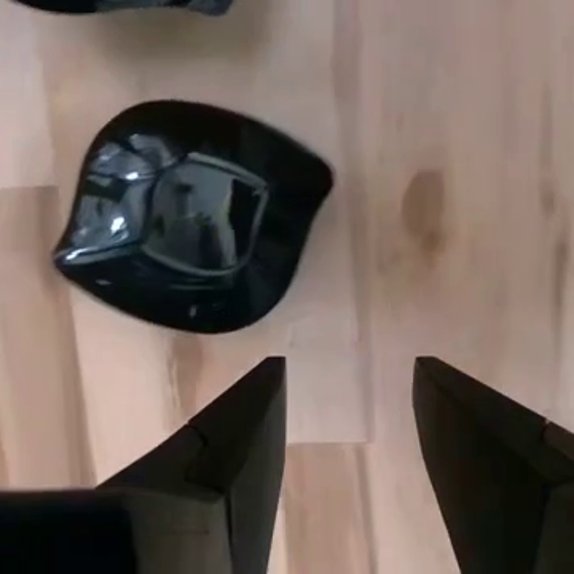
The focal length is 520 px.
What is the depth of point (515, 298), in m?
0.212
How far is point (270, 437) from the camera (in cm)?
8.2
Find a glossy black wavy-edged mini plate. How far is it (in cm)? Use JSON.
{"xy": [204, 190], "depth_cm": 18.7}
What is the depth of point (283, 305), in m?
0.220
